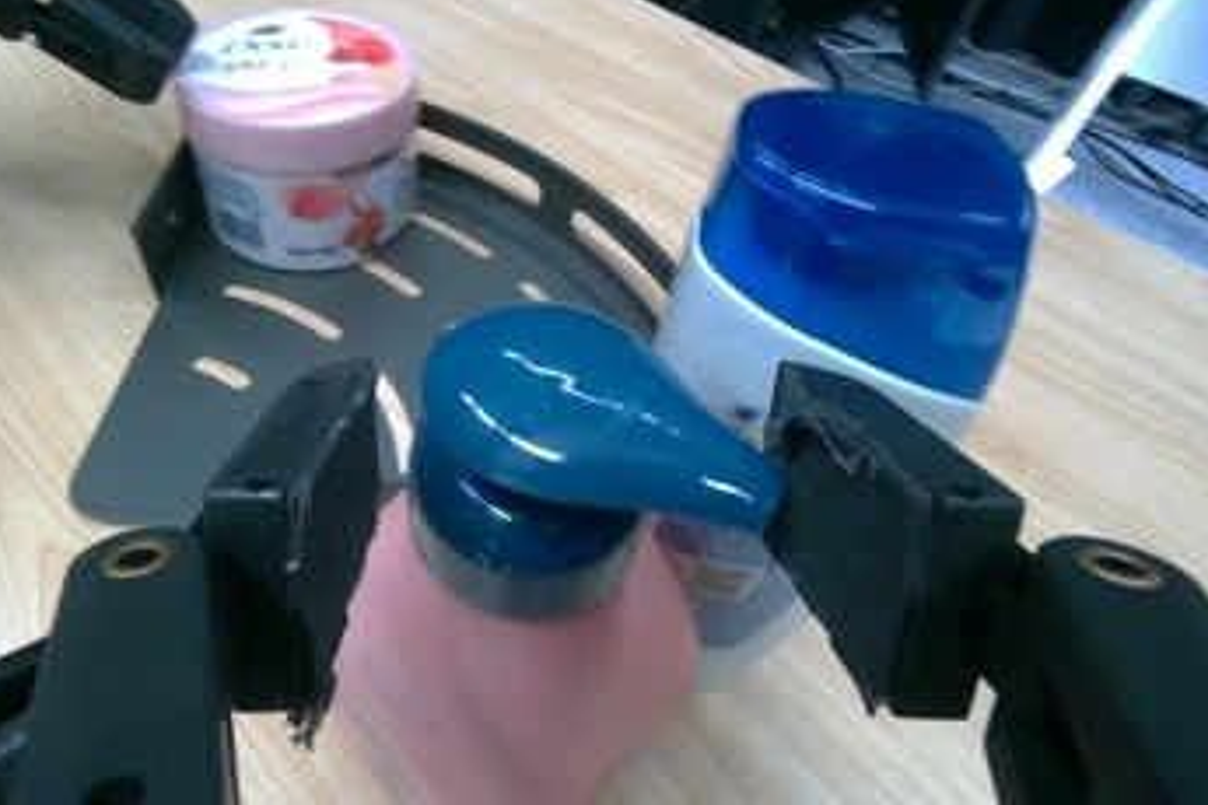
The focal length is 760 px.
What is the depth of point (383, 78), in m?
0.296
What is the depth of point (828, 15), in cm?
172.7
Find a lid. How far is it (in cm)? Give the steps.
Location: (866, 222)
Opposite edges: (729, 165), (1022, 280)
Span in pixels = sqrt((1022 - 729)**2 + (280 - 165)**2) = 315 px
Actual span ~ 4.3 cm
Distance from the camera = focal length * actual span / span in pixels = 760 * 4.3 / 315 = 10.4 cm
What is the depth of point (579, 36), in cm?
48.5
